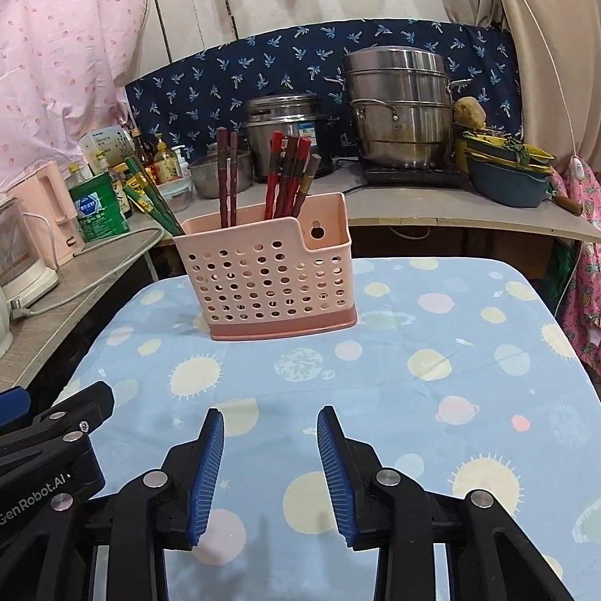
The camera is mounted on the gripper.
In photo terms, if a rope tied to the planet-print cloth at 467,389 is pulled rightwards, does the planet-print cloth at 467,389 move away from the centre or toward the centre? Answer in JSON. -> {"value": "away from the centre"}
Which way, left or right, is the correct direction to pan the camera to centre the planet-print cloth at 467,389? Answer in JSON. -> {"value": "right"}
